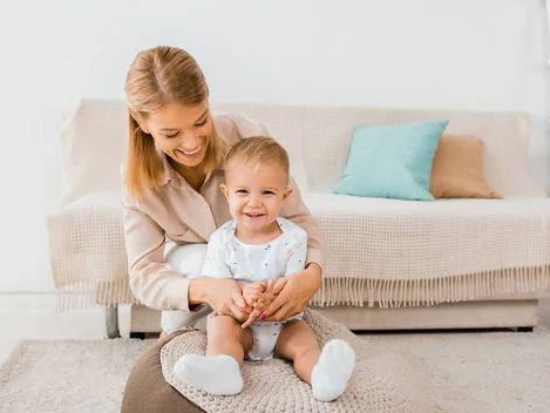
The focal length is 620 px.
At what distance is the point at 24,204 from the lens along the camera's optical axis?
2.44 meters

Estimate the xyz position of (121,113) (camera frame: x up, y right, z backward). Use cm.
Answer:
(34, -56, -224)

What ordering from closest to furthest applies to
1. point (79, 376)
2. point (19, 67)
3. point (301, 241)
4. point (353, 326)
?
point (301, 241), point (79, 376), point (353, 326), point (19, 67)

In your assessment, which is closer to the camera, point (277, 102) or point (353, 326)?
point (353, 326)

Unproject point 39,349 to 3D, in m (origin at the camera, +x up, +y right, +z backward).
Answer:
(-0.40, -0.66, -1.72)

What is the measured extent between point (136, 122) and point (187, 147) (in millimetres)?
158

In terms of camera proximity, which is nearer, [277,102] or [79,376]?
[79,376]

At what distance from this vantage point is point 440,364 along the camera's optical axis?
5.51 feet

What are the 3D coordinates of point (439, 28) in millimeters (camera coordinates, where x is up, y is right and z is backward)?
(766, 707, -2689)

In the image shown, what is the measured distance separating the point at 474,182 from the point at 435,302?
0.60m

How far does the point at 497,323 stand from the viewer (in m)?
2.00

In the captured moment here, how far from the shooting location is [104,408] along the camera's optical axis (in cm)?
133

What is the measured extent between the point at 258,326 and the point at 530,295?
3.77 feet

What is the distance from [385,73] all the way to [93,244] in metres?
1.53

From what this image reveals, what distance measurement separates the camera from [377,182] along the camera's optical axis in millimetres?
2173

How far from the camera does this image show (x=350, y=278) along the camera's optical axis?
5.96ft

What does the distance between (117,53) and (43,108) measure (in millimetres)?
367

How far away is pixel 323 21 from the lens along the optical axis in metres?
2.61

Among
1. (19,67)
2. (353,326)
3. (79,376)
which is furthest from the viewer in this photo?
(19,67)

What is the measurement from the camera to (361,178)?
7.25 feet

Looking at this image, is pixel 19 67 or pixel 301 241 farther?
pixel 19 67

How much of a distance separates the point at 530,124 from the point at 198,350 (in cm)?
195

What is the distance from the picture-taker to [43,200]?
2.45 meters
